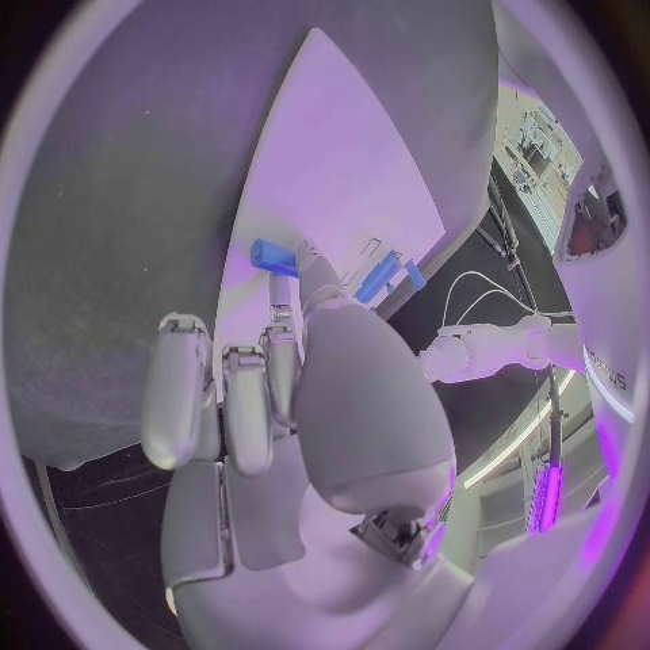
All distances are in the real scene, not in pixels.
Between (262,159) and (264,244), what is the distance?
0.042 m

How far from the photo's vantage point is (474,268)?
55.4 centimetres

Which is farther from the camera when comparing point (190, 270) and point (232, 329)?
point (232, 329)

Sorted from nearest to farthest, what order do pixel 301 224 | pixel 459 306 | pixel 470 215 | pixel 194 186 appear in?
pixel 194 186
pixel 301 224
pixel 470 215
pixel 459 306

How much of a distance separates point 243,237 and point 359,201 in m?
0.087

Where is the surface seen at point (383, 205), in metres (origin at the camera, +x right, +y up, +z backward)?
(0.058, 0.085, -0.144)

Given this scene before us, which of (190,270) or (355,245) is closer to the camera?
(190,270)

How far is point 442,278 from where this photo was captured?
0.644 m

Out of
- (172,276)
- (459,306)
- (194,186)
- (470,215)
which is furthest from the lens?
(459,306)

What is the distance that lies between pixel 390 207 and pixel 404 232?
67 millimetres

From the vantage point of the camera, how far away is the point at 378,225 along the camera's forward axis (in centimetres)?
16.3

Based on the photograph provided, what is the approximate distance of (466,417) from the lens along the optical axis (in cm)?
77.9

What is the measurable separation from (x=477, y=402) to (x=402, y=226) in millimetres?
1054

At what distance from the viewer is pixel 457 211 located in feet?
0.869

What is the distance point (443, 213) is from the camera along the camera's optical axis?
0.754 feet

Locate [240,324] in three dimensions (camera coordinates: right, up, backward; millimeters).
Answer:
(-73, 0, -162)

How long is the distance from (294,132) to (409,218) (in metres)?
0.170

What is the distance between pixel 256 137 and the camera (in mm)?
63

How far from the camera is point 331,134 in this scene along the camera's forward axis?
0.075 meters

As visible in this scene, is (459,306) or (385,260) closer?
(385,260)

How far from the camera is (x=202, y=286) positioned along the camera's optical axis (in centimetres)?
10.7

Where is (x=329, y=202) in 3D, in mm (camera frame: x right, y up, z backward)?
(8, 65, -112)

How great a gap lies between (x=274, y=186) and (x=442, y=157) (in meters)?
0.173
